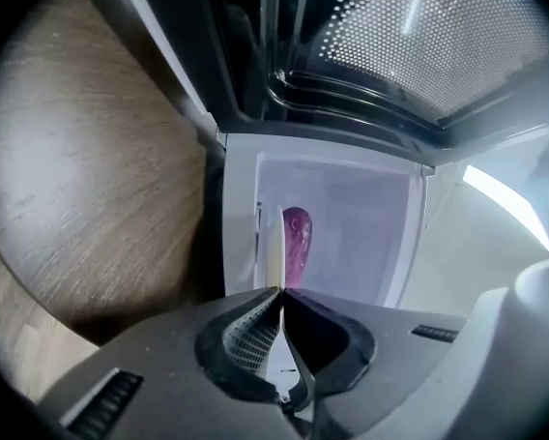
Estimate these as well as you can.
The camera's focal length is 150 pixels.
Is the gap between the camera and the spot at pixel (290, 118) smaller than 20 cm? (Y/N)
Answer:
Y
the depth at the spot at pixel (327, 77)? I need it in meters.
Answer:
0.057 m
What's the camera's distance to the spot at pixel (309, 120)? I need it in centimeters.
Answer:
8.3 cm
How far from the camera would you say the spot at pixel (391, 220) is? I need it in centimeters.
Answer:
15.7 cm
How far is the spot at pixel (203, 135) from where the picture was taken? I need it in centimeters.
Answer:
11.0 cm
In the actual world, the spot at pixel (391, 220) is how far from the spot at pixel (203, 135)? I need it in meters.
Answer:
0.233 m
